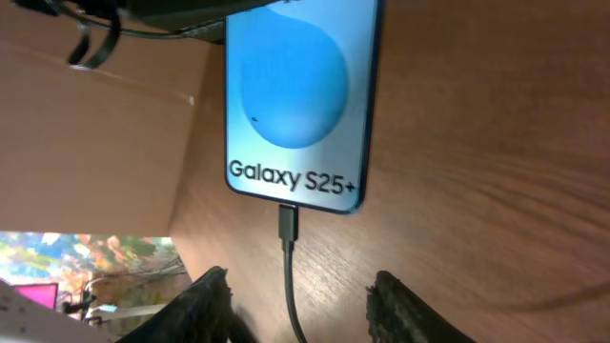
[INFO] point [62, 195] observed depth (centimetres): 72
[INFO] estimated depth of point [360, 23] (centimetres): 12
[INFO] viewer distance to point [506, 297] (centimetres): 22
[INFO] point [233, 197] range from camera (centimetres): 58
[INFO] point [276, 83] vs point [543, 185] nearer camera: point [276, 83]
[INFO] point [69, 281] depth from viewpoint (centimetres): 202
